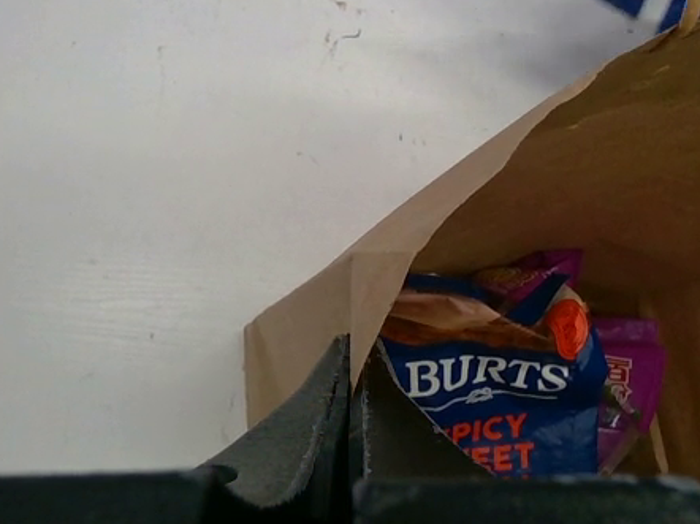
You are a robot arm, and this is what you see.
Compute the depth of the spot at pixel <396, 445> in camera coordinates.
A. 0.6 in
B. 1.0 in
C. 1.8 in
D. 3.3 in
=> D
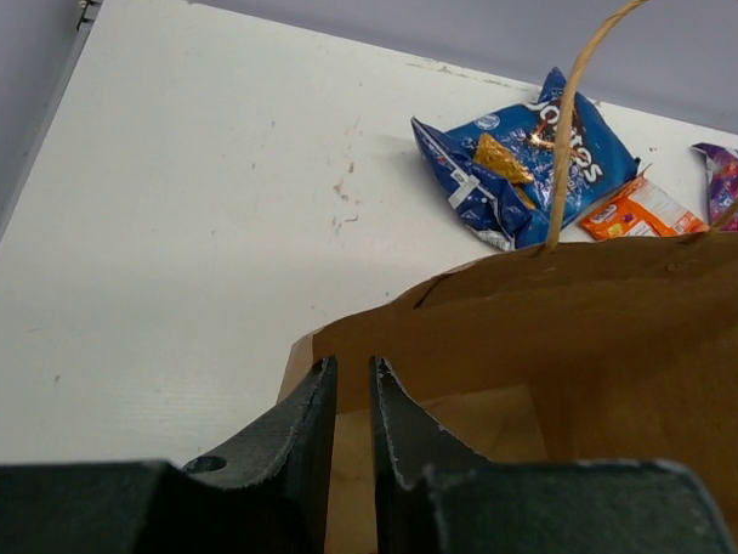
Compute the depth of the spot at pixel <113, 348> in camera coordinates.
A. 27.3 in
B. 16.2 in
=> B
